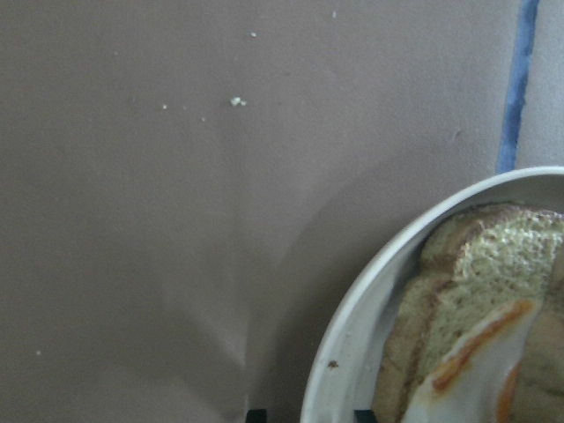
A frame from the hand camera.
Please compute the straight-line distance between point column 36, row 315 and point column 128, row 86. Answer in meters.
I'd say 0.083 meters.
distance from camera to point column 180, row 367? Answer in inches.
I'd say 6.1 inches.
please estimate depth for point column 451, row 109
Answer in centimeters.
Looks like 17.3 centimeters.
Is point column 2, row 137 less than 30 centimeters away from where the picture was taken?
Yes
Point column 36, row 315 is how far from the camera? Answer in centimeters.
It's 13.8 centimeters away.
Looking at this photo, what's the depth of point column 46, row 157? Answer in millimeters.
Somewhere near 133 millimeters.
